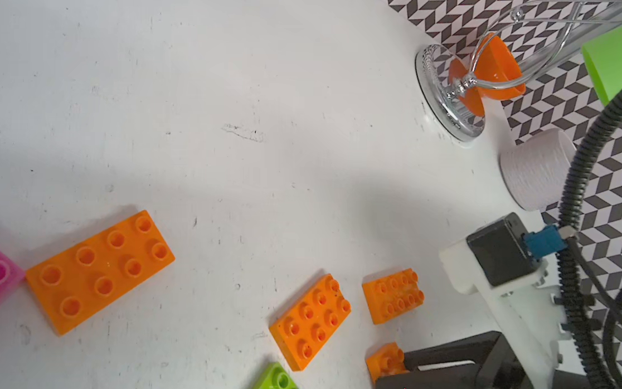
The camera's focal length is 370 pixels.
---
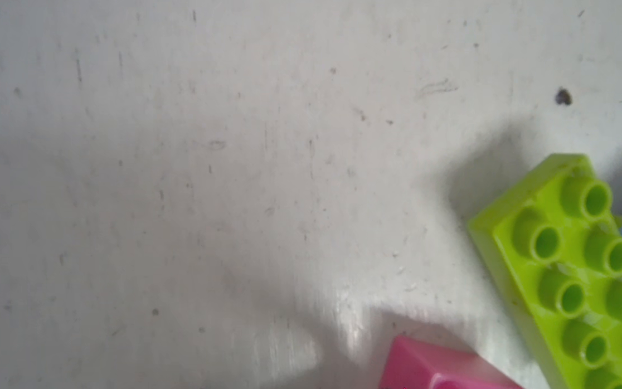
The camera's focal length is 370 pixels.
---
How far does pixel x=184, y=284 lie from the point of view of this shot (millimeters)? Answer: 90
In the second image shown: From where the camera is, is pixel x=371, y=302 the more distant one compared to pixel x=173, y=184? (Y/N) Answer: Y
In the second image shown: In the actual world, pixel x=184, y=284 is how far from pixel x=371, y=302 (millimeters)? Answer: 51
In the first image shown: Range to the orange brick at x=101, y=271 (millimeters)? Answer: 176
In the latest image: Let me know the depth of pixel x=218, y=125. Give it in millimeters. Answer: 89
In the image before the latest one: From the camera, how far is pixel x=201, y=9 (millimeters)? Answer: 302
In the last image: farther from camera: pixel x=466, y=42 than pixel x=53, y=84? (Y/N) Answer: Y
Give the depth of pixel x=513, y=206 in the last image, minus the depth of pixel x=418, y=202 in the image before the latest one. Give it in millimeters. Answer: -320
